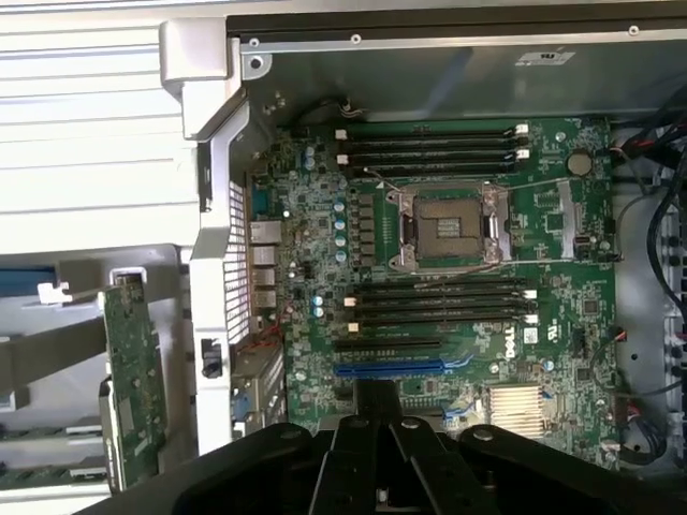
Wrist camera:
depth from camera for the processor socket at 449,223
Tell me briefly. 14.0 inches.
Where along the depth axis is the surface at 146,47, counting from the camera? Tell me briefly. Around 14.8 inches.
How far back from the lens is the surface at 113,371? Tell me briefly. About 11.7 inches from the camera.
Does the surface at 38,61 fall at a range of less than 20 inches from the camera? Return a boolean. true
